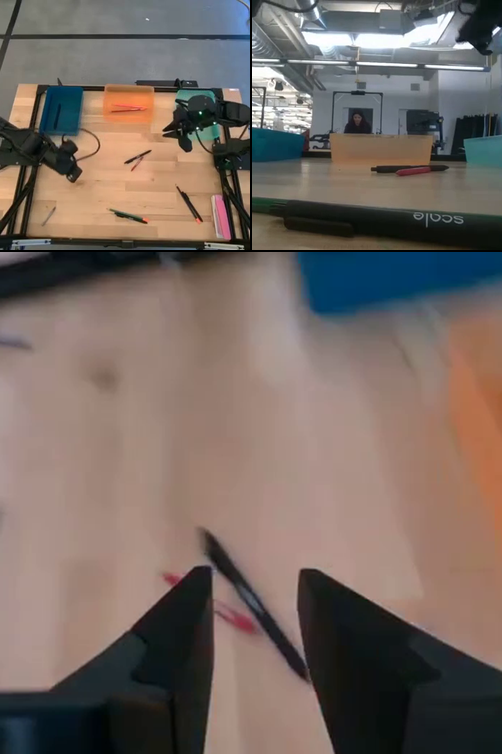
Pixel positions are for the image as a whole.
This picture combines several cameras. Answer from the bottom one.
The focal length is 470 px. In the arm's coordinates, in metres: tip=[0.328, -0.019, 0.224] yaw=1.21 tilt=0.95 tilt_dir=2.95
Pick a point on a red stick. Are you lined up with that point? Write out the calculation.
Red stick: at (225, 615)
Going straight down, the gripper lands at: (313, 730)
Gap right in the picture ≈ -0.057 m
Gap up in the picture ≈ 0.080 m
Picture right, in the arm's axes = (cos(yaw), sin(yaw)) = (cos(1.21), sin(1.21)) = (0.353, 0.936)
Picture up, in the arm's axes = (-sin(yaw), cos(yaw)) = (-0.936, 0.353)
Move = gap right × picture right + gap up × picture up = -0.057 × (0.353, 0.936) + 0.080 × (-0.936, 0.353) = (-0.095, -0.025) m
New position = tip + move = (0.328, -0.019) + (-0.095, -0.025) = (0.233, -0.044) m
Length of the move = √((-0.095)² + (-0.025)²) = 0.098 m
Lined up (within 0.02 m)? 0.098 ≥ 0.02, so no
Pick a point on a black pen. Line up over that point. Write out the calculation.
Black pen: at (253, 603)
Going straight down, the gripper lands at: (313, 730)
Gap right in the picture ≈ -0.035 m
Gap up in the picture ≈ 0.086 m
Picture right, in the arm's axes = (cos(yaw), sin(yaw)) = (cos(1.21), sin(1.21)) = (0.353, 0.936)
Picture up, in the arm's axes = (-sin(yaw), cos(yaw)) = (-0.936, 0.353)
Move = gap right × picture right + gap up × picture up = -0.035 × (0.353, 0.936) + 0.086 × (-0.936, 0.353) = (-0.093, -0.002) m
New position = tip + move = (0.328, -0.019) + (-0.093, -0.002) = (0.235, -0.021) m
Length of the move = √((-0.093)² + (-0.002)²) = 0.093 m
Lined up to begin with (within 0.02 m)? 0.093 ≥ 0.02, so no
